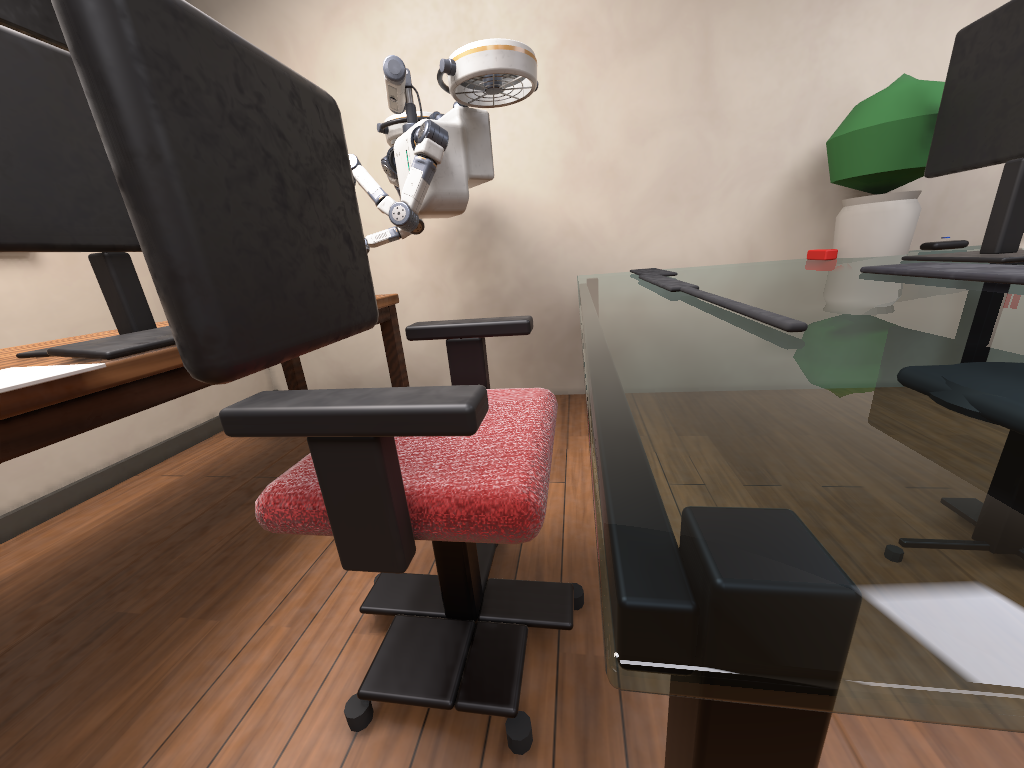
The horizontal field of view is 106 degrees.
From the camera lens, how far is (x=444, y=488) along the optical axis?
0.575 meters

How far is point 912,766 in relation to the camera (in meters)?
0.648

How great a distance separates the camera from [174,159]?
19.07 inches

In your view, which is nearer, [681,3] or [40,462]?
[40,462]

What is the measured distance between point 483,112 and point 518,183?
700 mm

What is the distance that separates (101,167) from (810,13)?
2.699 meters

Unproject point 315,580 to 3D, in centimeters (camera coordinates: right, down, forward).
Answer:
(-58.8, 58.8, 114.9)

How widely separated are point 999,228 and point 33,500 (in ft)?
11.741

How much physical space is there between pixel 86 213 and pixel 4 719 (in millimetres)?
1136

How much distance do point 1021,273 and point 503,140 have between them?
2.002 metres

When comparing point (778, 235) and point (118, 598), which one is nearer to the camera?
point (118, 598)

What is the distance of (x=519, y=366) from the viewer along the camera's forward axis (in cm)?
246.2

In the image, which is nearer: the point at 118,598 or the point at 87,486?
the point at 118,598

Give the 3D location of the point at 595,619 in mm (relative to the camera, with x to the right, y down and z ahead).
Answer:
(207, 585, 953)

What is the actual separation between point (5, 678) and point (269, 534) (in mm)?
597

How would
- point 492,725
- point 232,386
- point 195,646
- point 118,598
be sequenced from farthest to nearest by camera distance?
1. point 232,386
2. point 118,598
3. point 195,646
4. point 492,725

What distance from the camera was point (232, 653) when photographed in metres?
0.946

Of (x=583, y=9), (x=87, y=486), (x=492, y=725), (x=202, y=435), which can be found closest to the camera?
(x=492, y=725)

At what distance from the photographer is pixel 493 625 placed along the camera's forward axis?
883 millimetres

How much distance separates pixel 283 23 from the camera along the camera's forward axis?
204.5cm

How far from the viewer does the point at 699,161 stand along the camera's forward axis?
195.9cm

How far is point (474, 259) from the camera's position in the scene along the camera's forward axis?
2.289m

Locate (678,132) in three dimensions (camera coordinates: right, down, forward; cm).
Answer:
(83.8, -126.6, 193.3)
